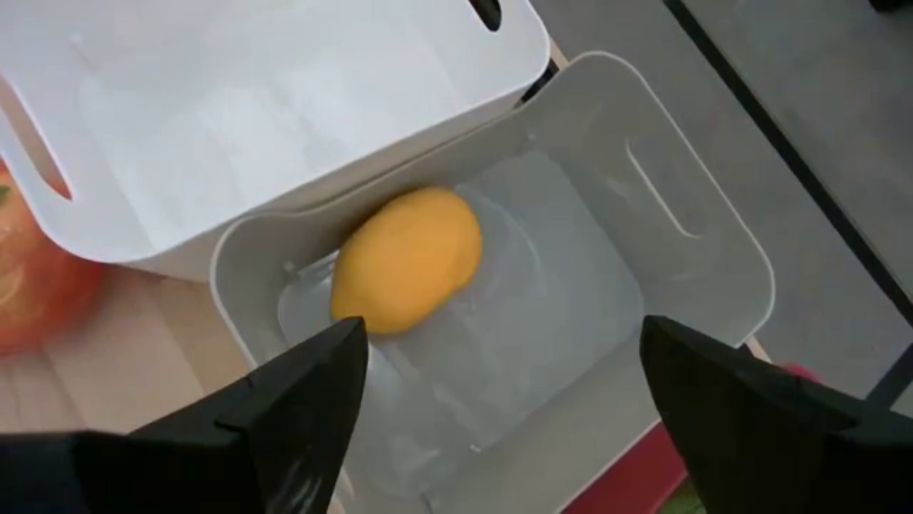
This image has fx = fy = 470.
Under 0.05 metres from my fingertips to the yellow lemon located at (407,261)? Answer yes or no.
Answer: no
